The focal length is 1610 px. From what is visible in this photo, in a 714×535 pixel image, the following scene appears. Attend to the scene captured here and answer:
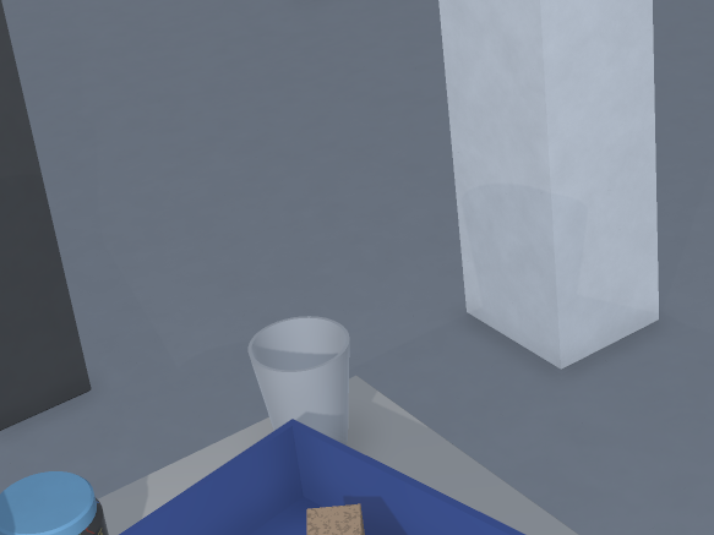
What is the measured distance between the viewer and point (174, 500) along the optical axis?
1.229 m

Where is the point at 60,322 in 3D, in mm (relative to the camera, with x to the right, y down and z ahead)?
(-471, 88, 2545)

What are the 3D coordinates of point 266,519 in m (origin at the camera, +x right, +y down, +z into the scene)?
(-0.074, 0.205, 1.308)

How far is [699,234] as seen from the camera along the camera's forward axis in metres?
2.854

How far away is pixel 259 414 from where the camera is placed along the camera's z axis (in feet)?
8.269

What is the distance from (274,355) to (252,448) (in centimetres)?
13.4

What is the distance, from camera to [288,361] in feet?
4.595

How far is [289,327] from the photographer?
4.561ft

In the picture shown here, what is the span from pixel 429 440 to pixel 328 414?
0.096 meters

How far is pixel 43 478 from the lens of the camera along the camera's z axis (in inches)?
48.46

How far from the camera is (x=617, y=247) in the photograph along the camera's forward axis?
2.504 metres

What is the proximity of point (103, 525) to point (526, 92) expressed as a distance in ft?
4.212

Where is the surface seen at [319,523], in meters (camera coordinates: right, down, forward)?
(-0.028, 0.190, 1.195)

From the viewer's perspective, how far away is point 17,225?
7.998 feet

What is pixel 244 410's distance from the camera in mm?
2533

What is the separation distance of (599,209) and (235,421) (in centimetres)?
64.7

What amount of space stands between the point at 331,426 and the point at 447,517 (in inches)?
7.59
